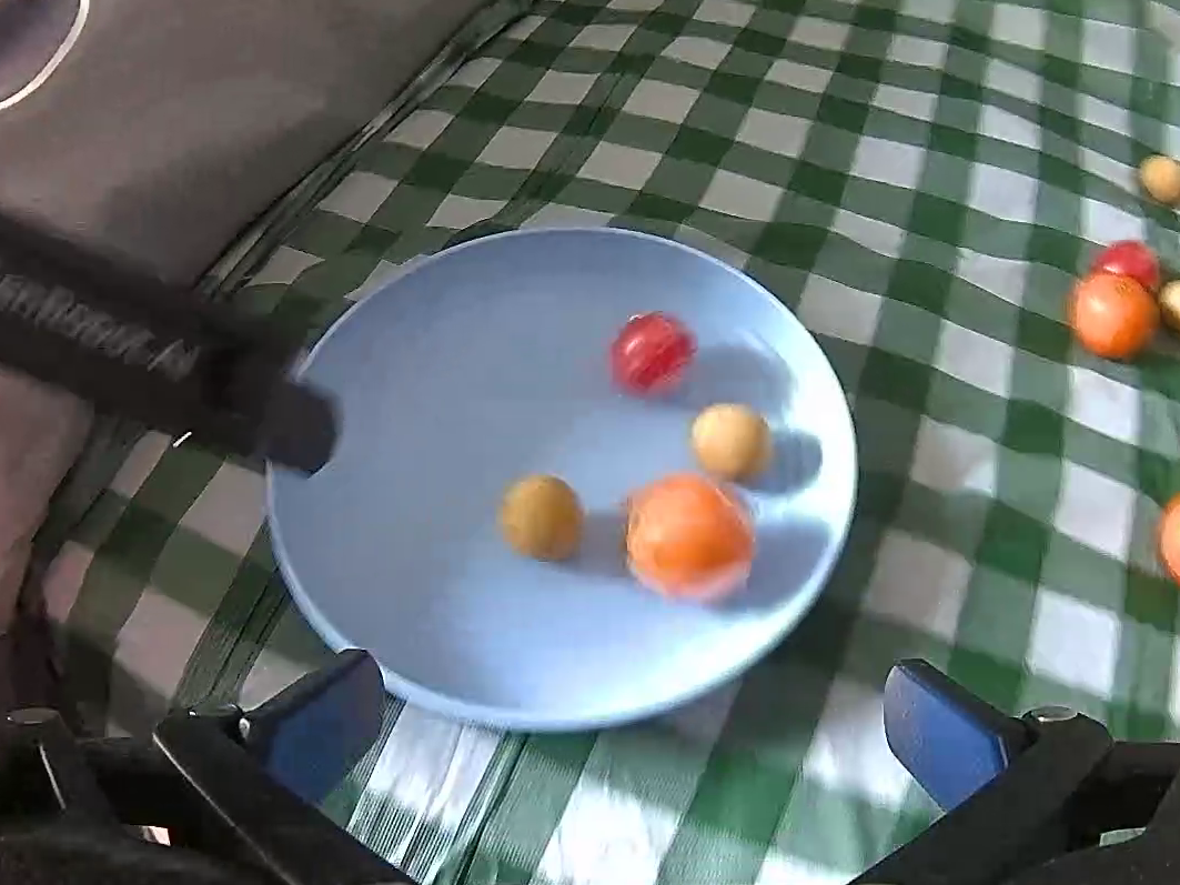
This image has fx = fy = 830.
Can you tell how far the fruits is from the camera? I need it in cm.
approximately 23.8 centimeters
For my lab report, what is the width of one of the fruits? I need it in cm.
approximately 3.8 centimeters
